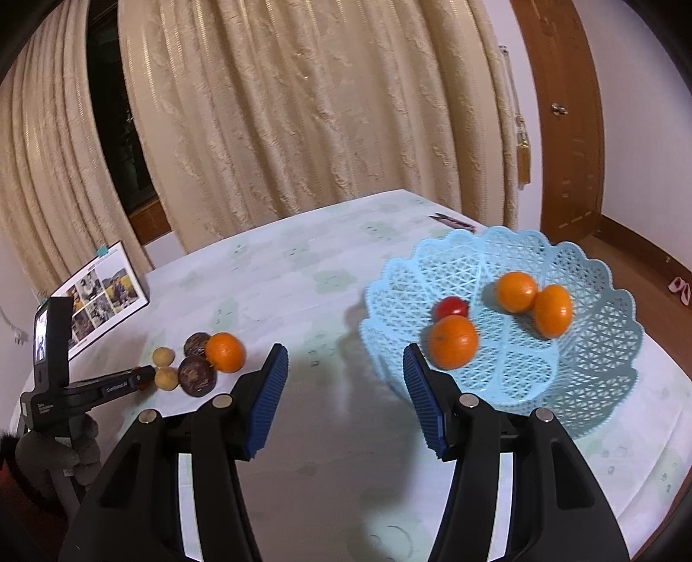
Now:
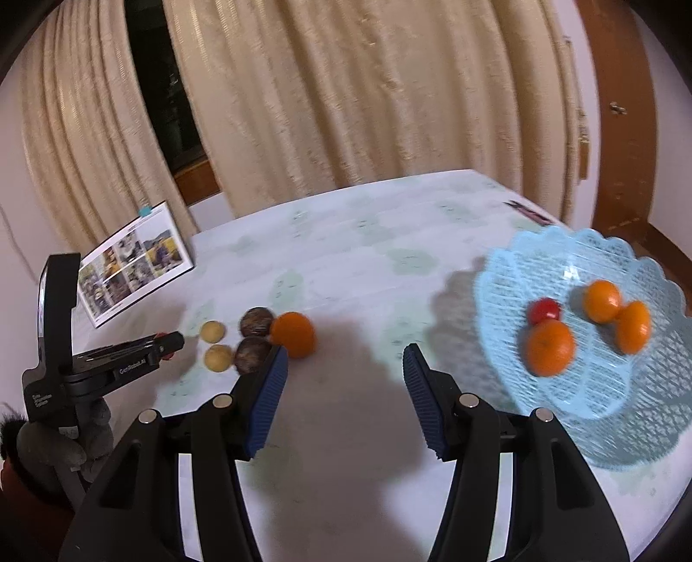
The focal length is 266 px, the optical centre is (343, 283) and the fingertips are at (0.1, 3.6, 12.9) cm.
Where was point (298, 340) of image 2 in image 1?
[227, 356]
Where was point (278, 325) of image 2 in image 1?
[210, 344]
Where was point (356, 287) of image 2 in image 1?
[282, 308]
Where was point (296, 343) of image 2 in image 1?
[225, 359]
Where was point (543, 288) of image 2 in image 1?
[453, 289]
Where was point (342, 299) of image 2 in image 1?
[269, 320]
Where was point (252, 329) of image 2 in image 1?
[193, 351]
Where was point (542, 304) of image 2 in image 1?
[445, 303]
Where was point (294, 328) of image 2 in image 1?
[223, 346]
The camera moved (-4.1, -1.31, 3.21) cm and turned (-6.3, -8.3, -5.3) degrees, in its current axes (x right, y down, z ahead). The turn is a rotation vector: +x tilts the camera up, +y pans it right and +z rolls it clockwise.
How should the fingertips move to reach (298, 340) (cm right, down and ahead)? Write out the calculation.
In image 1: (227, 356)
Lens distortion: too large to triangulate
Depth by eye ~ 20.7 cm
Right of the camera = (x - centre x) * depth / focal length = (298 - 343) * 20.7 / 266 = -3.5 cm
Down from the camera = (y - centre y) * depth / focal length = (340 - 283) * 20.7 / 266 = 4.4 cm
Offset = (right, down, depth) - fingertips = (-3.5, 4.4, 20.7) - (0.1, 3.6, 12.9) = (-3.6, 0.8, 7.8) cm
Between the fingers? no
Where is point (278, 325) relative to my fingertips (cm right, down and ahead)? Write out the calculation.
In image 1: (210, 344)
Lens distortion: too large to triangulate
Depth by eye ~ 21.3 cm
Right of the camera = (x - centre x) * depth / focal length = (278 - 343) * 21.3 / 266 = -5.2 cm
Down from the camera = (y - centre y) * depth / focal length = (325 - 283) * 21.3 / 266 = 3.4 cm
Offset = (right, down, depth) - fingertips = (-5.2, 3.4, 21.3) - (0.1, 3.6, 12.9) = (-5.3, -0.2, 8.4) cm
Between the fingers? no
